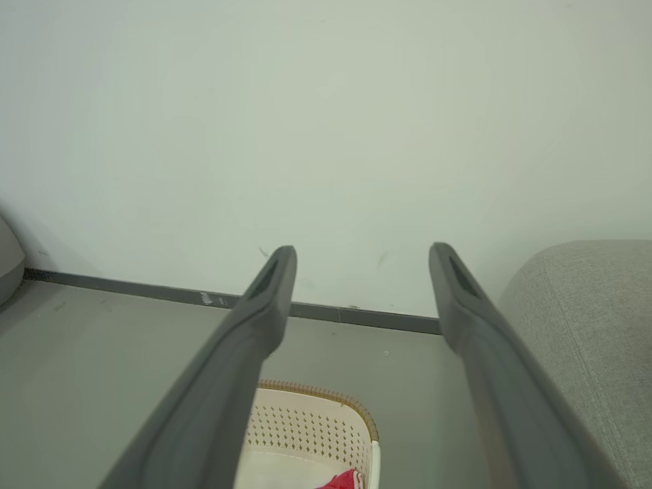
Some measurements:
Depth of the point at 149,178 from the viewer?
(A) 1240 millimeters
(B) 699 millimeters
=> B
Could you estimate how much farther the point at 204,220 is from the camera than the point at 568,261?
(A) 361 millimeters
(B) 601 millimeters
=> A
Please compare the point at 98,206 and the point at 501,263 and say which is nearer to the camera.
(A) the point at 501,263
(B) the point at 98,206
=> A
